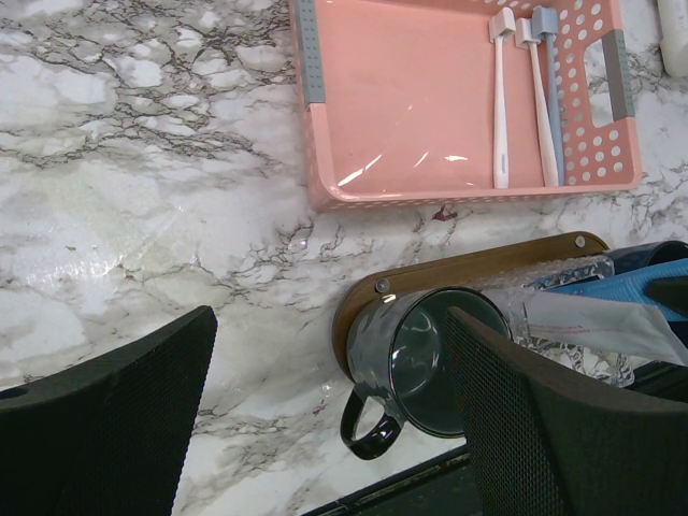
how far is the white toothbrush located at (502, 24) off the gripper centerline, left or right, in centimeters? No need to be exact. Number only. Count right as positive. +16
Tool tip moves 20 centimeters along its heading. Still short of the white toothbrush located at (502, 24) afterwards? Yes
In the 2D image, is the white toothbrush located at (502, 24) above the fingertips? Yes
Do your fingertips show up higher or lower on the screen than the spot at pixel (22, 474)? Higher
